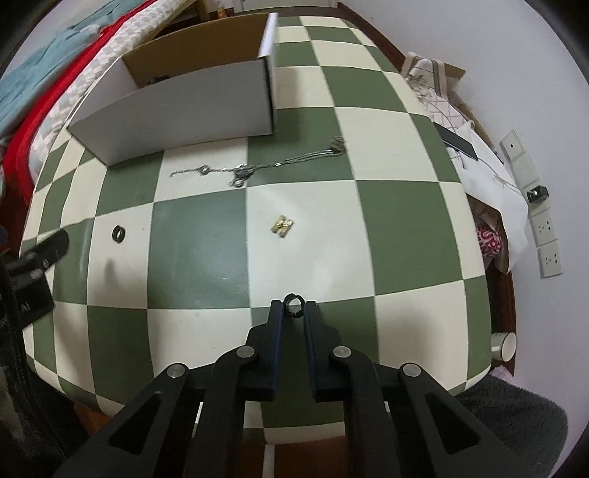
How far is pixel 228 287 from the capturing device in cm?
13.6

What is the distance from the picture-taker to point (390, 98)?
0.587 feet

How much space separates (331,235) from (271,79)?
11.0cm

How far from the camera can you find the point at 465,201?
0.15 metres

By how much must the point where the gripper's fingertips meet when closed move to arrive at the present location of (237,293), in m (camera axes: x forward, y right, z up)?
(0.006, -0.035, 0.009)

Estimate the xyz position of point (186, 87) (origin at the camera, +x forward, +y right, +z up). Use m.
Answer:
(0.105, -0.068, 0.104)

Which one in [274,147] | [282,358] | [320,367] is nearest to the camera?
[320,367]

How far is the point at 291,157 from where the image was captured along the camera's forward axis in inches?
6.23

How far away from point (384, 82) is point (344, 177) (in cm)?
15.2

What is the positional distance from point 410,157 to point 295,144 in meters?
0.10

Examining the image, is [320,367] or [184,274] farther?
[184,274]

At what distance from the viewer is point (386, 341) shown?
4.98 inches

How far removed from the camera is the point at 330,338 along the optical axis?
0.283ft

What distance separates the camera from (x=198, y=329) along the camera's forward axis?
0.425 ft

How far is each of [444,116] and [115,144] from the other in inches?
31.15

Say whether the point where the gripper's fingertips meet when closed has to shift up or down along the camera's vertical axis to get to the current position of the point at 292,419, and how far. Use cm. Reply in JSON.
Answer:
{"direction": "down", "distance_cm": 7.0}

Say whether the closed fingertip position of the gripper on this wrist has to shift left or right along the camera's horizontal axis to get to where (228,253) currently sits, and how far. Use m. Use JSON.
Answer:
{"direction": "left", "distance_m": 0.042}

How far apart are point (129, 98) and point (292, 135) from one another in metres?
0.13

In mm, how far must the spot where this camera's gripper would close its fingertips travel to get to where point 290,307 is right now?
4

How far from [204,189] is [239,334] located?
10.4cm

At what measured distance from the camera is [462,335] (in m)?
0.12

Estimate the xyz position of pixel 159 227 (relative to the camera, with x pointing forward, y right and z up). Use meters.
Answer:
(0.147, -0.098, 0.017)

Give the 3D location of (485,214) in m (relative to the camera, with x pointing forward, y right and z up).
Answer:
(0.396, 0.463, 0.085)

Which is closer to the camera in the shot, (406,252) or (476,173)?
(406,252)

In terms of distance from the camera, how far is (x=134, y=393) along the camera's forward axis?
0.12 metres

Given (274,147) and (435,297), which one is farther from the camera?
(274,147)

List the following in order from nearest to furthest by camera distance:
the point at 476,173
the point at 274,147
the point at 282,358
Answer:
the point at 282,358 → the point at 274,147 → the point at 476,173
